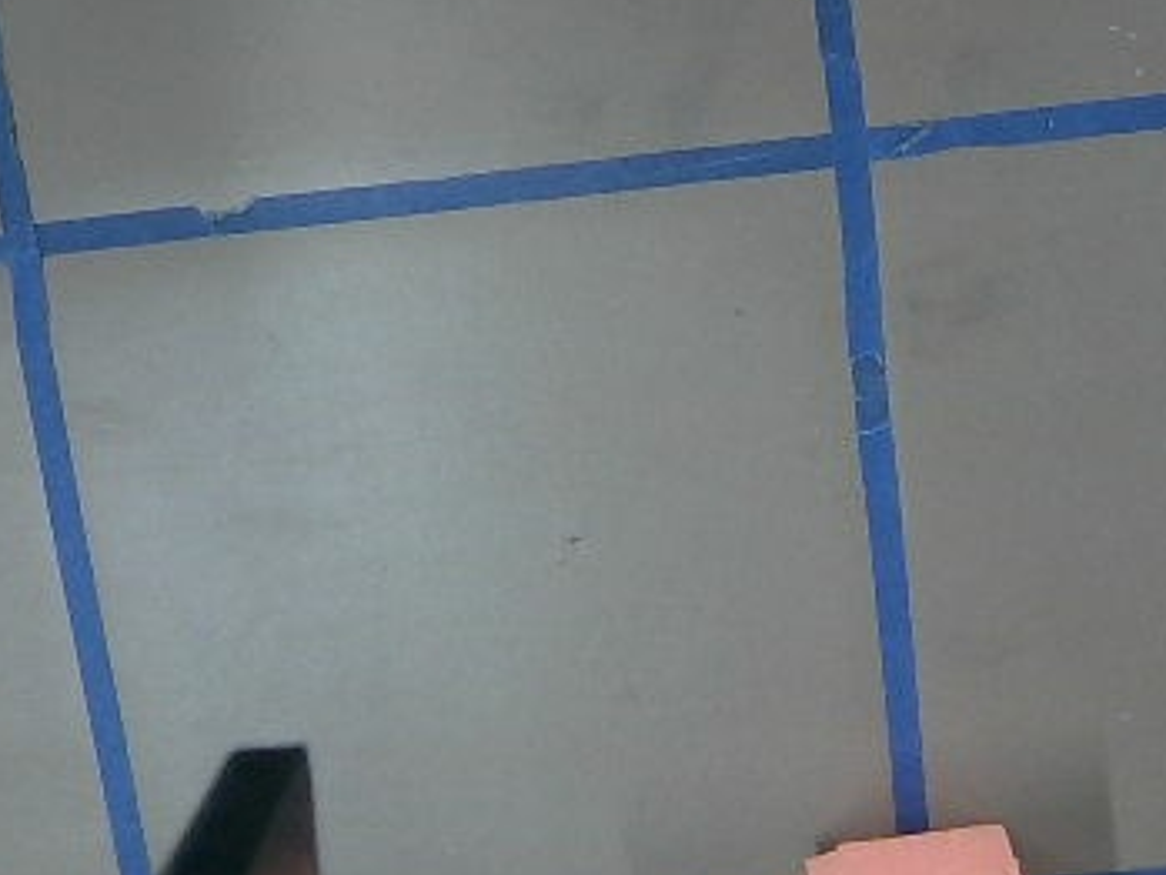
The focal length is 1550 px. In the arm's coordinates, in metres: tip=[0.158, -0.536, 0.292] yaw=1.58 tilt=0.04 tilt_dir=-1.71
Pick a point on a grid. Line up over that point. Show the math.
Grid: pixel (850, 145)
Going straight down, the gripper lands at: (748, 306)
Gap right in the picture ≈ 0.029 m
Gap up in the picture ≈ 0.047 m
Picture right, in the arm's axes = (cos(yaw), sin(yaw)) = (cos(1.58), sin(1.58)) = (-0.009, 1.000)
Picture up, in the arm's axes = (-sin(yaw), cos(yaw)) = (-1.000, -0.009)
Move = gap right × picture right + gap up × picture up = 0.029 × (-0.009, 1.000) + 0.047 × (-1.000, -0.009) = (-0.047, 0.029) m
New position = tip + move = (0.158, -0.536) + (-0.047, 0.029) = (0.111, -0.507) m
Distance to move = √((-0.047)² + 0.029²) = 0.055 m
Lined up already (within 0.02 m)? 0.055 ≥ 0.02, so no
